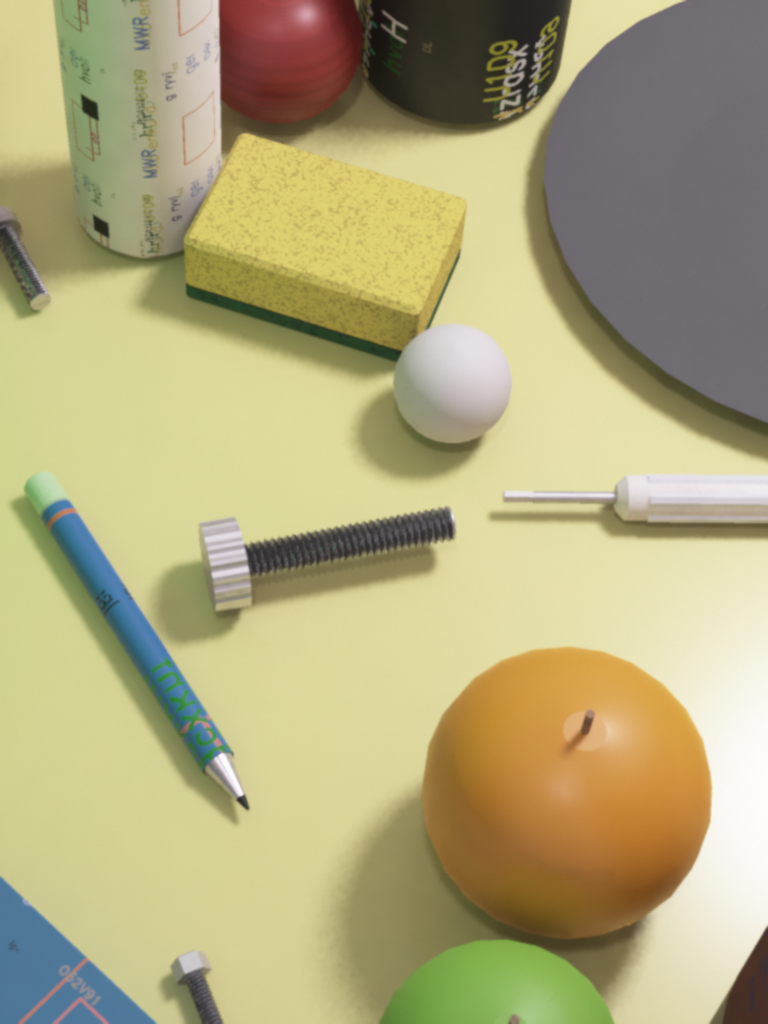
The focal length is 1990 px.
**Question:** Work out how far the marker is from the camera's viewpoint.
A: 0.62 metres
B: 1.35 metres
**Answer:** A

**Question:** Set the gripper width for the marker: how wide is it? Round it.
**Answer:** 0.01 metres.

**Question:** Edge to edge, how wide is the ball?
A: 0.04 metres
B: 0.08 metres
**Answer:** A

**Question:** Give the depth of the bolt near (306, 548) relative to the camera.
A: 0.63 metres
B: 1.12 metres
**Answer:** A

